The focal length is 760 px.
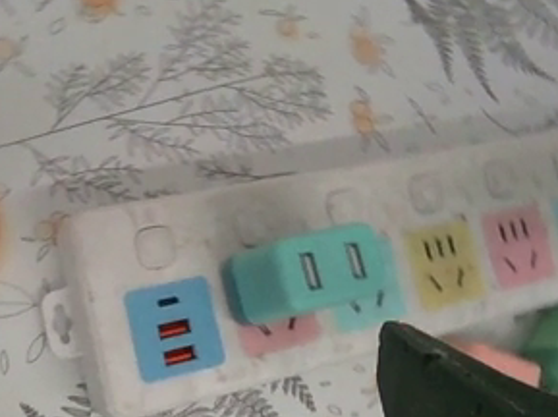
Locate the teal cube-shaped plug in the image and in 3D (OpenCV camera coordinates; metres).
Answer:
[309,273], at (0.010, 0.021, 0.255)

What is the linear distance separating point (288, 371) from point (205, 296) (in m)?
0.04

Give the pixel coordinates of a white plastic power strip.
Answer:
(107, 257)

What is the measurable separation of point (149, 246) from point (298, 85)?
0.396 ft

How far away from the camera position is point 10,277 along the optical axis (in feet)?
0.92

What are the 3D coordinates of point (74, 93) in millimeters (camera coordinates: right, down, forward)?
(-85, -48, 307)

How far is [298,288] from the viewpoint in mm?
252

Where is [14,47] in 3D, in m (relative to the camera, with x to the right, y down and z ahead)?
(-0.108, -0.066, 0.299)

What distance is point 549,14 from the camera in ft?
1.45

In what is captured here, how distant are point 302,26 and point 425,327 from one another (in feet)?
0.49

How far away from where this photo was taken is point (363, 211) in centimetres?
32.5

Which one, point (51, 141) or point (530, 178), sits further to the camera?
point (530, 178)

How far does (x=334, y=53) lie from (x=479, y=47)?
8.7 centimetres

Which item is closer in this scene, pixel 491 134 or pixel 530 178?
pixel 530 178

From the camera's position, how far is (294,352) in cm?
29.8

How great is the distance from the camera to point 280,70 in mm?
356

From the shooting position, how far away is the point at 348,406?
34.0 centimetres

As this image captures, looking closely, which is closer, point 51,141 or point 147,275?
point 147,275

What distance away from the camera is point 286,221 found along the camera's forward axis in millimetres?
307
